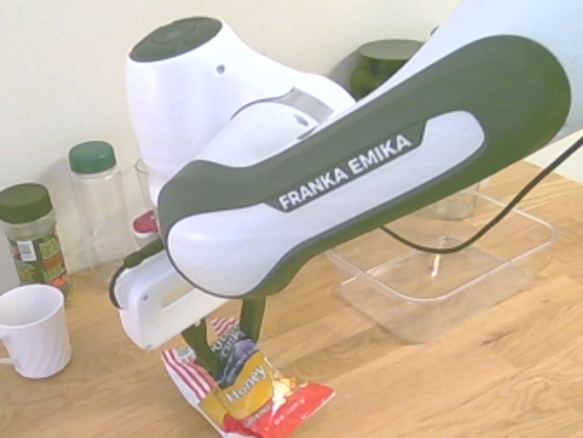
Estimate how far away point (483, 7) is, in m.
0.308
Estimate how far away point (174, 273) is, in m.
0.581
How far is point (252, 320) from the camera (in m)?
0.710
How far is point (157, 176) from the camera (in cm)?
52.9
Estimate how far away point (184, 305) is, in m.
0.611
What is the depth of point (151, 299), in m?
0.581
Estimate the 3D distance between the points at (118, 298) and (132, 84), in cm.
17.7
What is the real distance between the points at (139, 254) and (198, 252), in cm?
15.8
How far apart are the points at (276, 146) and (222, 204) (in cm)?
6.0
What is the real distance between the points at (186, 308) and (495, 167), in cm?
33.9
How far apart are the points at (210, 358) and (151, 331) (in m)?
0.107
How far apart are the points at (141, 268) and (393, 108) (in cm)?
29.6
